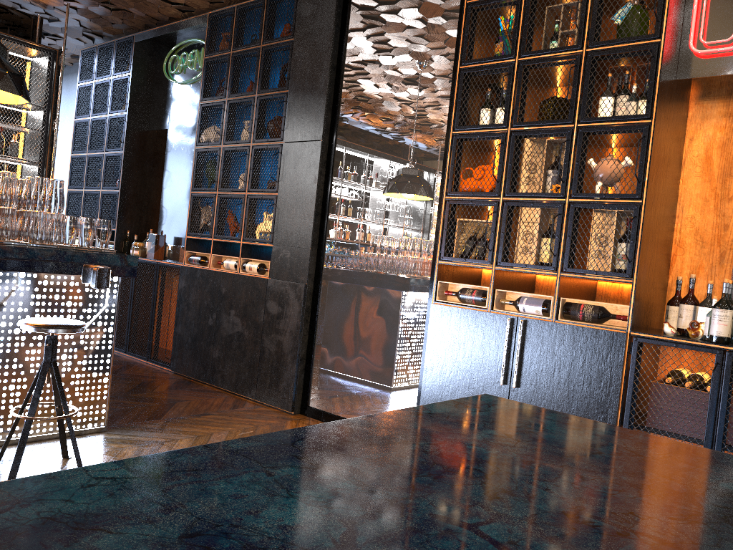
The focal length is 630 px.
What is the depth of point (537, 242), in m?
3.95
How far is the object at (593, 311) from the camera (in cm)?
365.4
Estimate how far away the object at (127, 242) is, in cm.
713.5
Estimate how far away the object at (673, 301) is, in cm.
357.3
